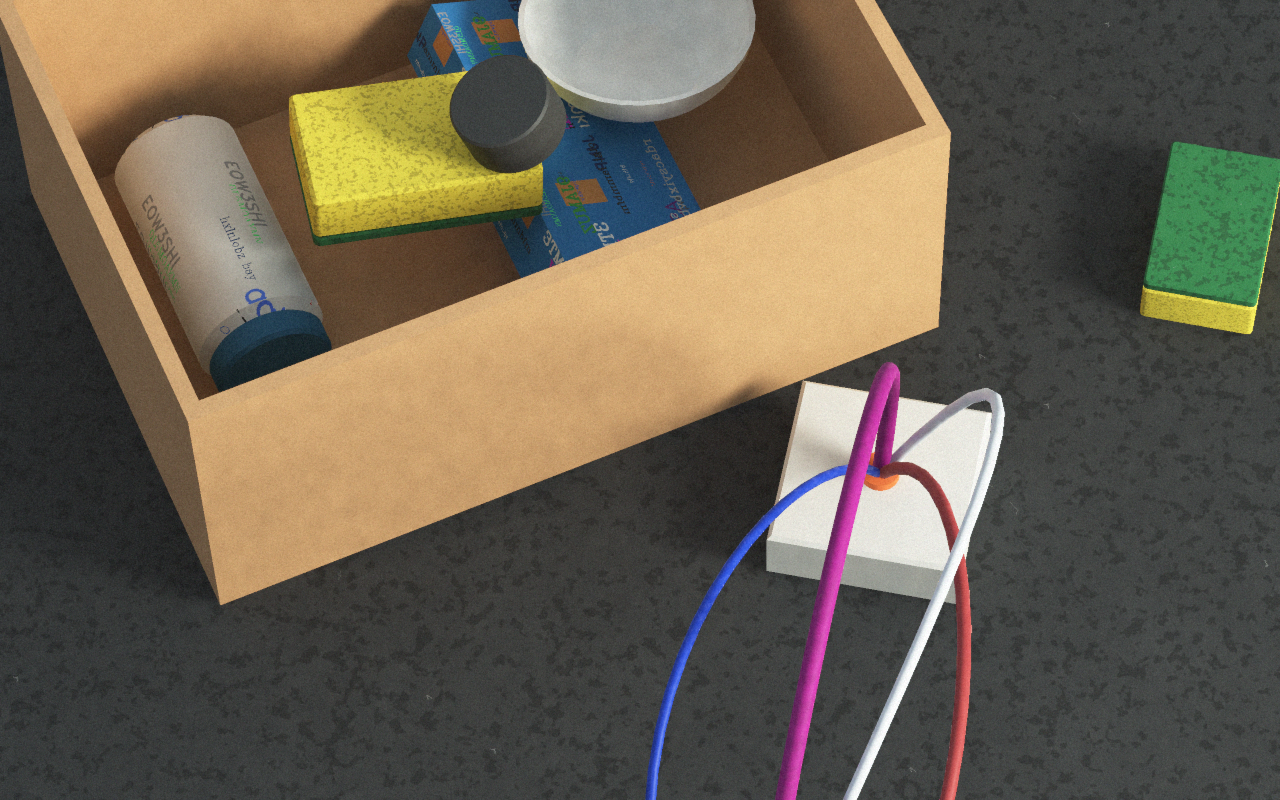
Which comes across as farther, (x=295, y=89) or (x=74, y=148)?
(x=295, y=89)

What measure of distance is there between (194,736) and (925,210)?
1.395 feet

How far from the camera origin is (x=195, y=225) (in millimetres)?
2479

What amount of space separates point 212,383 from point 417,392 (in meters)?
0.179

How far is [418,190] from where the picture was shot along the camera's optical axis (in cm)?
243.2

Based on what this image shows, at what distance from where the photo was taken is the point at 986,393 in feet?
7.580

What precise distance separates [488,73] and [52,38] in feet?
0.700

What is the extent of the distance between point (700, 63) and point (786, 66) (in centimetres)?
5.7

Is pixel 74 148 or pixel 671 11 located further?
pixel 671 11

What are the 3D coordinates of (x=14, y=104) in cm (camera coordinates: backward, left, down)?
(-249.6, 30.5, -14.4)

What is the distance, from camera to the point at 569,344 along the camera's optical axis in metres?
2.385

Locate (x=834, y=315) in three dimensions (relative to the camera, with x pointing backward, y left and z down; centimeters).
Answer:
(-246.8, -9.4, -4.1)

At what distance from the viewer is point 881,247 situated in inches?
95.82

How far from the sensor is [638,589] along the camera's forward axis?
2.446m

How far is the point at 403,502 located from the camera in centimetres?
243.9

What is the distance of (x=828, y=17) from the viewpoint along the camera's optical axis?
8.103ft
